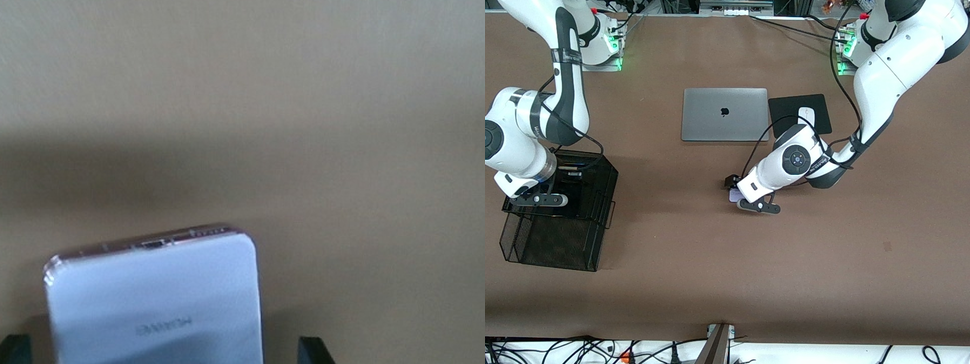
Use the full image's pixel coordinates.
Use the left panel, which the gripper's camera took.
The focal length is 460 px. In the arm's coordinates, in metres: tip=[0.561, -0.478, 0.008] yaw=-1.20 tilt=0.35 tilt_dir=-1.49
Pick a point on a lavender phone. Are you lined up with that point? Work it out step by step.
Lavender phone: at (156, 342)
Spot straight below the gripper: (165, 347)
Gap right in the picture: about -0.006 m
Gap up in the picture: about 0.011 m
Picture right, in the arm's axes = (cos(yaw), sin(yaw)) = (cos(-1.20), sin(-1.20)) = (0.362, -0.932)
Picture up, in the arm's axes = (-sin(yaw), cos(yaw)) = (0.932, 0.362)
Move = gap right * picture right + gap up * picture up = -0.006 * (0.362, -0.932) + 0.011 * (0.932, 0.362) = (0.008, 0.010) m
Goal = tip + move = (0.561, -0.478) + (0.008, 0.010) = (0.569, -0.468) m
Length of the move = sqrt(0.008^2 + 0.010^2) = 0.013 m
Lined up (within 0.02 m)? 0.013 < 0.02, so yes
